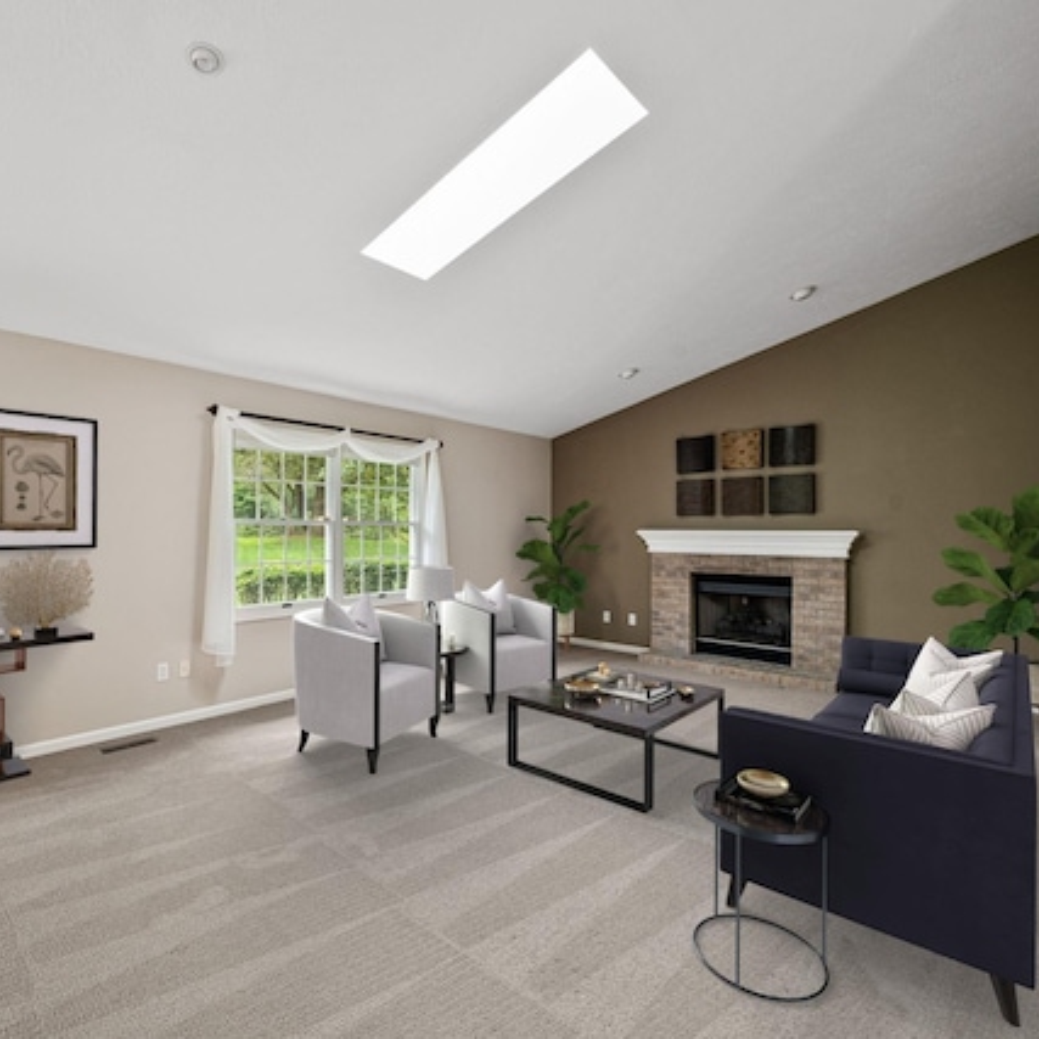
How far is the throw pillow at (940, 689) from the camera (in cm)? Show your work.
Edges: (892, 704), (978, 685)
True span: about 33.0 cm
Span in the image = sqrt((978 - 892)^2 + (704 - 685)^2) = 88 px
Focal length: about 640 px
Distance = focal length * true span / span in the image = 640 * 33.0 / 88 = 240.0 cm
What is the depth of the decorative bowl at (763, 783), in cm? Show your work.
Edges: (735, 779), (791, 788)
True span: about 18.0 cm
Span in the image = sqrt((791 - 735)^2 + (788 - 779)^2) = 57 px
Distance = focal length * true span / span in the image = 640 * 18.0 / 57 = 202.1 cm
